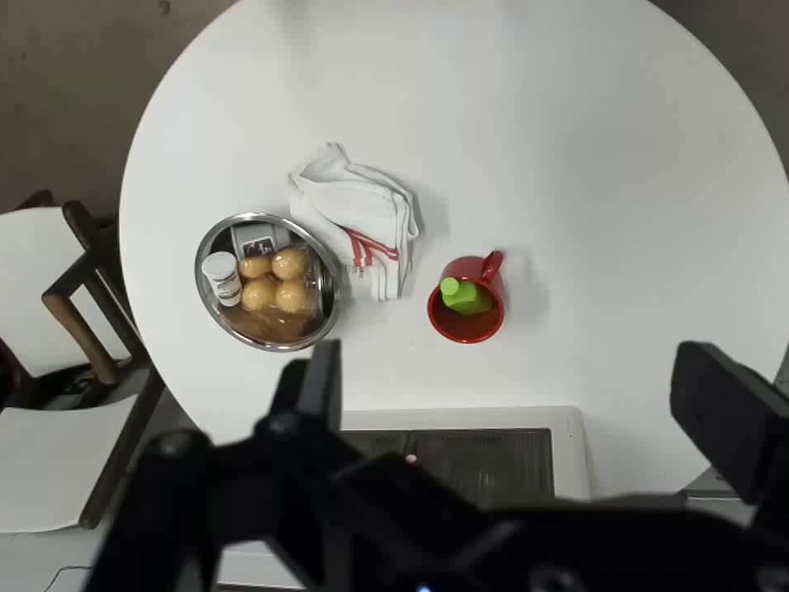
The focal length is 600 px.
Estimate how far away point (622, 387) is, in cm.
84.0
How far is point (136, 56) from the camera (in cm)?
154.1
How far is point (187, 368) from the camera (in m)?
0.981
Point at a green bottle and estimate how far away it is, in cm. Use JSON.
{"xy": [464, 297], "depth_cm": 73.3}
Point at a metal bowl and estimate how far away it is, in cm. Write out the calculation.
Pixel: (329, 282)
Opposite edges: (202, 238), (333, 325)
Size in the image = √((333 - 202)² + (325 - 238)²) = 157 px
Actual size ≈ 20.4 cm
Distance = focal length · actual size / size in the image = 600 · 20.4 / 157 = 78.0 cm
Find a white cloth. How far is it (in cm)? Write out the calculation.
Pixel: (351, 204)
Opposite edges: (313, 156), (405, 278)
Size in the image = √((405 - 313)² + (278 - 156)²) = 153 px
Actual size ≈ 19.5 cm
Distance = focal length · actual size / size in the image = 600 · 19.5 / 153 = 76.5 cm
